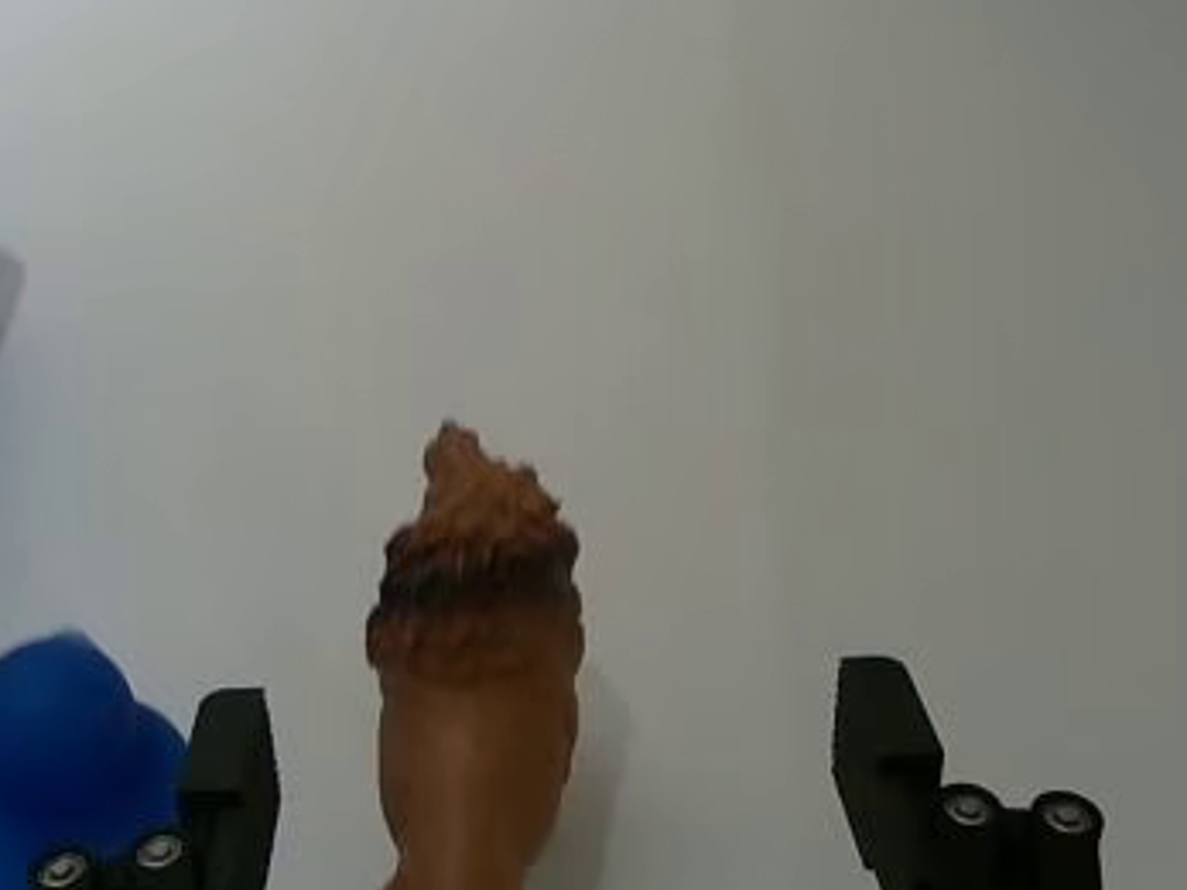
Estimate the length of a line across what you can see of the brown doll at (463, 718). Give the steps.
True size ≈ 3.0 cm
Endpoints: (381, 718), (576, 718)
Size in pixels = 576 − 381 = 195 px
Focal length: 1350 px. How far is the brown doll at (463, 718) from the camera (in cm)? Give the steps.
Depth = focal length × true size ÷ size in pixels = 1350 × 3.0 ÷ 195 = 20.8 cm
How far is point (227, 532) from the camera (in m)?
0.29
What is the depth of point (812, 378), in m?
0.32
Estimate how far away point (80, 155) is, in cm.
37.5
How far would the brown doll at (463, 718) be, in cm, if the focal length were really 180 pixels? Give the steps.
Depth = focal length × true size ÷ size in pixels = 180 × 3.0 ÷ 195 = 2.8 cm
